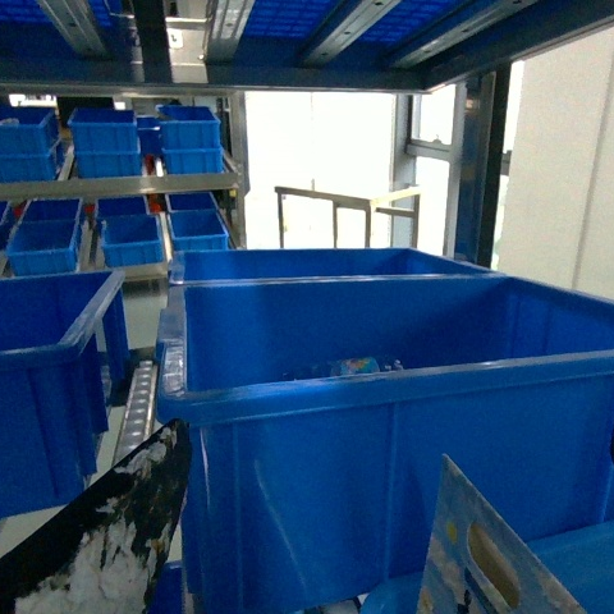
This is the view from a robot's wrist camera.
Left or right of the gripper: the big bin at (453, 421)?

right

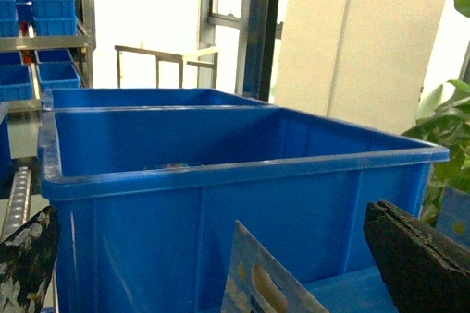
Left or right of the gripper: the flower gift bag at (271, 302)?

right

